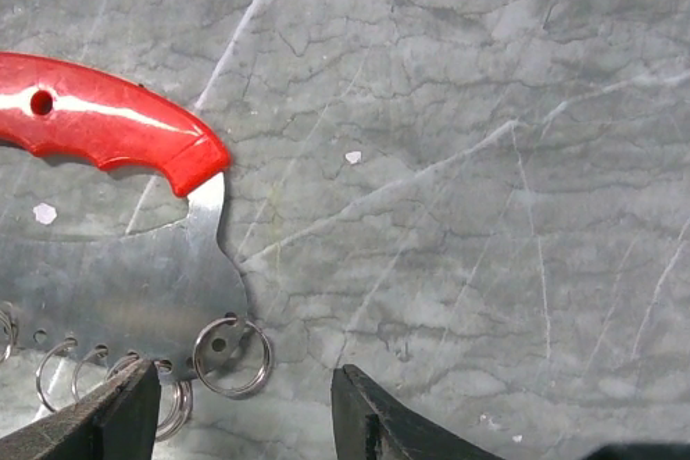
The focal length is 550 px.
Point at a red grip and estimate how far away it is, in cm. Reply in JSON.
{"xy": [47, 104], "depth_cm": 16.7}
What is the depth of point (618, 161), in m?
0.152
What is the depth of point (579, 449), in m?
0.157
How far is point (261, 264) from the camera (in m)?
0.166
